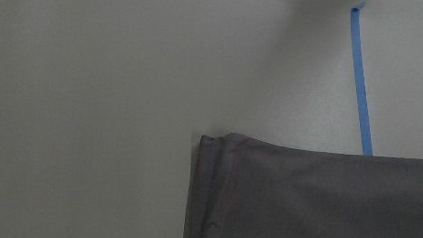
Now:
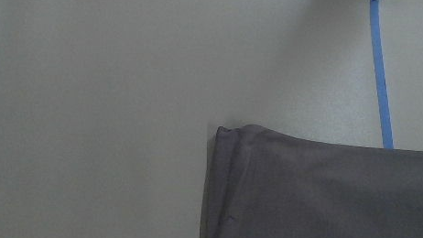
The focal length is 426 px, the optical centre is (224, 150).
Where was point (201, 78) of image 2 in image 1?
[186, 87]
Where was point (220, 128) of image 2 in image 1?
[203, 137]
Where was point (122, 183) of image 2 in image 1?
[107, 191]
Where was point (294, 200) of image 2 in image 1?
[275, 206]
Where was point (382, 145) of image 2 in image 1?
[361, 152]
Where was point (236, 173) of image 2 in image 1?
[219, 180]
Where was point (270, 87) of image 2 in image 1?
[253, 96]
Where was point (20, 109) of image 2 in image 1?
[8, 119]
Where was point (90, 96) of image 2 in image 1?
[76, 106]
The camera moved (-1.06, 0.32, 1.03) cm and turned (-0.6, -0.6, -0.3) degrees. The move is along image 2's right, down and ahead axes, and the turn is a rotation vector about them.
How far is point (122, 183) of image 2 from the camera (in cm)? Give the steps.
Match in image 1: (107, 191)
Lens distortion: small
Without the rotation = (107, 191) rotated by (0.6, 0.6, 0.3) degrees = (112, 186)
Disparity in x = 112 − 122 = -10 px
Pixels from centre = 112 − 224 = -112 px
Depth = (focal length × move right − pixels from centre × move ahead) / disparity = (426 × (-1.06) − (-112) × 1.03) / (-10) = (-451.56 − (-115.36)) / (-10) = -336.2 / (-10) = 33.6 cm
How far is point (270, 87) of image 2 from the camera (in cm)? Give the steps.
Match in image 1: (253, 96)
Lens distortion: small
Without the rotation = (253, 96) rotated by (0.6, 0.6, 0.3) degrees = (258, 92)
Disparity in x = 258 − 270 = -12 px
Pixels from centre = 258 − 224 = 34 px
Depth = (focal length × move right − pixels from centre × move ahead) / disparity = (426 × (-1.06) − 34 × 1.03) / (-12) = (-451.56 − 35.02) / (-12) = -486.58 / (-12) = 40.5 cm
